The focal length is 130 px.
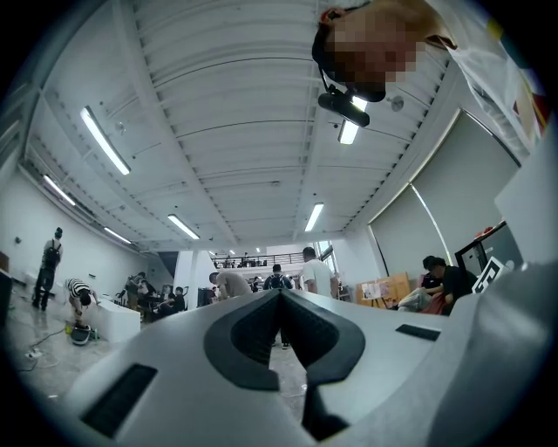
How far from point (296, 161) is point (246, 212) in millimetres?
1668

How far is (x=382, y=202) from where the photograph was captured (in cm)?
260.2

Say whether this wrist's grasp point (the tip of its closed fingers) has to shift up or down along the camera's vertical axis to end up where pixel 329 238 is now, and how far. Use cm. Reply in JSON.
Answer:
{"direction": "down", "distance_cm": 40.7}

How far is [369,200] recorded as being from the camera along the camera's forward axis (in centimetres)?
299.5

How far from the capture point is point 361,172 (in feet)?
7.149

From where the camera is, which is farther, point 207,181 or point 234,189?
point 234,189

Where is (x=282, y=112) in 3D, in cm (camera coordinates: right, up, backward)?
(4.8, 133.8, -127.2)

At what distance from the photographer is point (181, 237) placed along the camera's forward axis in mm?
3854

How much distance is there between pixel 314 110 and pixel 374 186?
221.9cm

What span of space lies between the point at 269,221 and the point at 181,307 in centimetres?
350.4

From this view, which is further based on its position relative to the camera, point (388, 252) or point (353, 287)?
point (353, 287)

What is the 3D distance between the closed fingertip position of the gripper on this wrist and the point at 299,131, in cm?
192.0

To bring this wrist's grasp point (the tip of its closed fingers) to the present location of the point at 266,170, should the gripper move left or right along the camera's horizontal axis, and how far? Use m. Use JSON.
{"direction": "left", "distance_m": 0.198}

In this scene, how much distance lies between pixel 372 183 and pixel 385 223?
1121 mm

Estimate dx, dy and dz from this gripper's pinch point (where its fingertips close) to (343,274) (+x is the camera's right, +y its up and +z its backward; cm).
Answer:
(245.7, -180.6, -442.8)

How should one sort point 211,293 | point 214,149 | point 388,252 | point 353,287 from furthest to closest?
point 211,293 → point 353,287 → point 388,252 → point 214,149

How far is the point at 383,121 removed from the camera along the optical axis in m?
1.288

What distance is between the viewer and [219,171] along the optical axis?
1946mm

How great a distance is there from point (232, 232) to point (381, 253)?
4306mm

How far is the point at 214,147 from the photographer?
5.131 ft

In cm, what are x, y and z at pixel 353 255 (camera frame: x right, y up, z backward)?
(249.1, -98.4, -395.3)

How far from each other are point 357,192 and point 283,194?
1.725 meters

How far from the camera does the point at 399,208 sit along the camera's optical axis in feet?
7.628

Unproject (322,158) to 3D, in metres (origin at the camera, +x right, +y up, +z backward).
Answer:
(0.700, 1.066, -1.903)

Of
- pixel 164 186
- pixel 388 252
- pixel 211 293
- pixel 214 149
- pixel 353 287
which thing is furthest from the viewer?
pixel 211 293

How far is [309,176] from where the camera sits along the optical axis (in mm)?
2097
